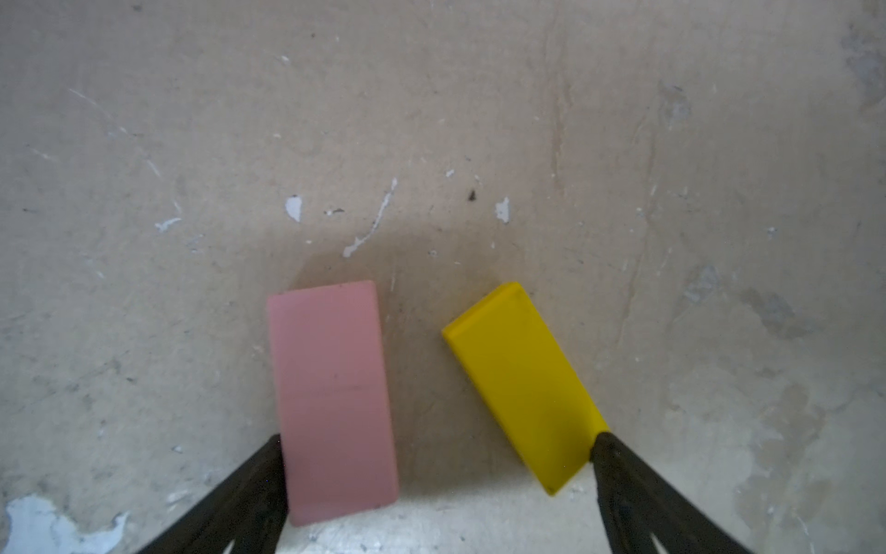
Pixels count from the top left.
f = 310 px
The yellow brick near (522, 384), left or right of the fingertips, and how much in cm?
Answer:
2.6cm to the right
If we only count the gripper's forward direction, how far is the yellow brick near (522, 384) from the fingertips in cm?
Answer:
1.0cm
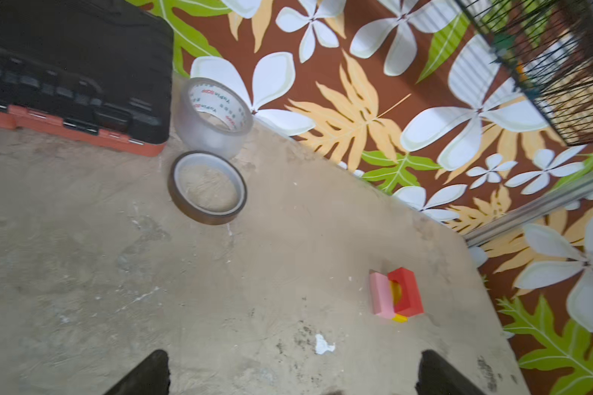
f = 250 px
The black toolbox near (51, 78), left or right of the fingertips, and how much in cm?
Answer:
19.7cm to the left
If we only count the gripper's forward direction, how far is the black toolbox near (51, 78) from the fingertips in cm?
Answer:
17.7cm
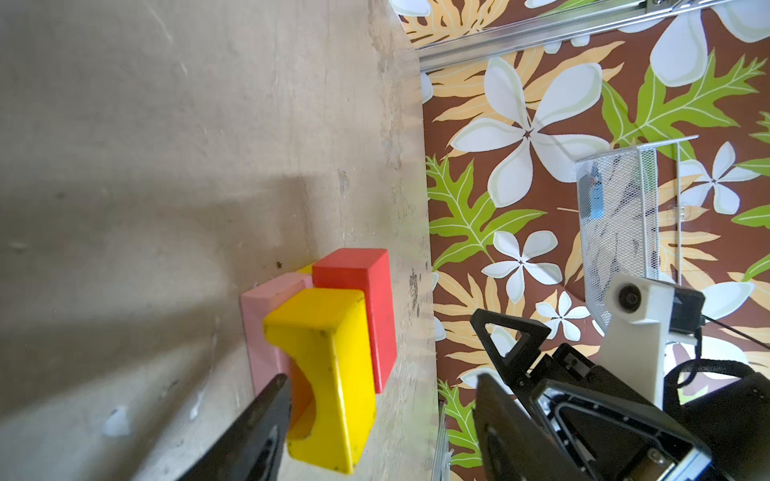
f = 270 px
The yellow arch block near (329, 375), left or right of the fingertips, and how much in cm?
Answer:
1.8cm to the left
